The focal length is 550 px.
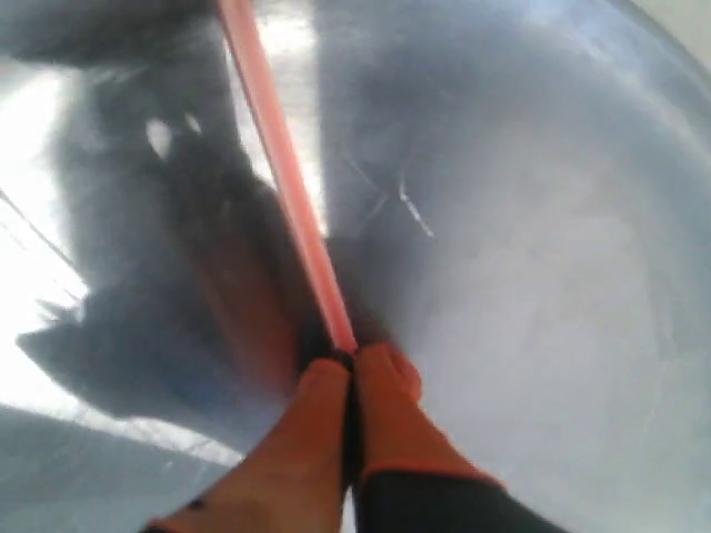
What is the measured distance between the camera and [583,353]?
0.14 meters

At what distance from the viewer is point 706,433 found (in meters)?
0.15

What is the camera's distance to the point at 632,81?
0.398 feet

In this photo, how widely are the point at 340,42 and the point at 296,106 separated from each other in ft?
0.05

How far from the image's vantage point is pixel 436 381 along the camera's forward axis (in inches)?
5.06

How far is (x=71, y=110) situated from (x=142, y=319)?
0.135 ft

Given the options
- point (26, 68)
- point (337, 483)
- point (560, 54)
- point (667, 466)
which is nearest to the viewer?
point (337, 483)

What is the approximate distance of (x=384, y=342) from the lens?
4.84 inches

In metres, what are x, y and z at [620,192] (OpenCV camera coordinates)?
(0.061, -0.012, 0.127)

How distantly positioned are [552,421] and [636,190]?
6.0 centimetres

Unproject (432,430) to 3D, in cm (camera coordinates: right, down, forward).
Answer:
(1.2, 2.8, 8.4)

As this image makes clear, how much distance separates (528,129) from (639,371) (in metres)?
0.07

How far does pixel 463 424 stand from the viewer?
0.435 ft

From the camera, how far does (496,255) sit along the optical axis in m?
0.12

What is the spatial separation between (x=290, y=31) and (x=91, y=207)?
5.0cm

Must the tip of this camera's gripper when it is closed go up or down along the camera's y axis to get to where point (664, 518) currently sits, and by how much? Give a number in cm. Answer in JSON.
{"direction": "down", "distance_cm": 4.4}

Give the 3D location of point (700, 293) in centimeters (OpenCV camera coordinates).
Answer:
(8.7, 1.3, 13.8)

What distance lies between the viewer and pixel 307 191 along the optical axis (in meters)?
0.11

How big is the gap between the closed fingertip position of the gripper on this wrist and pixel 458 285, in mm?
33

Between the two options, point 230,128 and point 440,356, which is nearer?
point 230,128

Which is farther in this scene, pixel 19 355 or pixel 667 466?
pixel 667 466

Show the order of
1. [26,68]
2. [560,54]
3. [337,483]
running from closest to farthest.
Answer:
[337,483]
[26,68]
[560,54]

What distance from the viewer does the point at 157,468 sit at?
11.7 centimetres

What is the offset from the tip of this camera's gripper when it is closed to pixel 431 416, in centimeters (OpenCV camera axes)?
(1.9, 0.9, 1.0)

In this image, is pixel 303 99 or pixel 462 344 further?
pixel 462 344

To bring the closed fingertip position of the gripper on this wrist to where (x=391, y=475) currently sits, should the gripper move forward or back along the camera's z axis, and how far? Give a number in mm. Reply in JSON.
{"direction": "back", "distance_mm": 50}

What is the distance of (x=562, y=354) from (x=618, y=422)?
2.7cm
